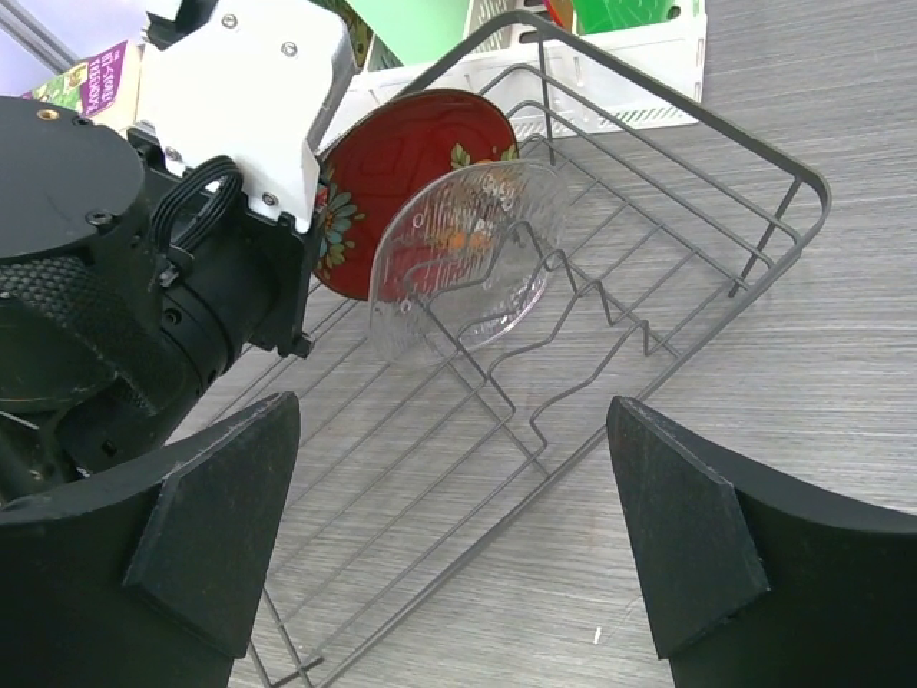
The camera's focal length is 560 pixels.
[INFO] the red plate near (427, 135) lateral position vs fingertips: Left: 1.9 cm
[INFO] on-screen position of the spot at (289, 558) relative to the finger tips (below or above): Below
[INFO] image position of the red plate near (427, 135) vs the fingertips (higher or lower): Higher
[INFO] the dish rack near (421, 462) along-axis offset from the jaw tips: 10.3 cm
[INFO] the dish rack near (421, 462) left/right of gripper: Left
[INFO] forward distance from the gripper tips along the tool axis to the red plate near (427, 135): 24.2 cm
